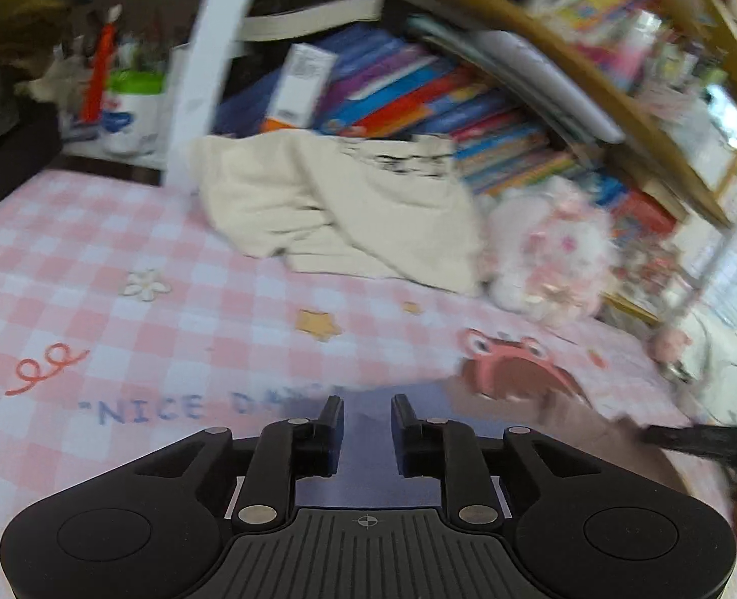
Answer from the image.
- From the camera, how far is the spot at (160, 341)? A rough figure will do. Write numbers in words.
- One hundred eighty-six millimetres.
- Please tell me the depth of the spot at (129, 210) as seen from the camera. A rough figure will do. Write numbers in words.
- Two hundred forty-nine millimetres.
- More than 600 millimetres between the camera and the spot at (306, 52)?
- Nope.
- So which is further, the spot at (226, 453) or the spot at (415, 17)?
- The spot at (415, 17).
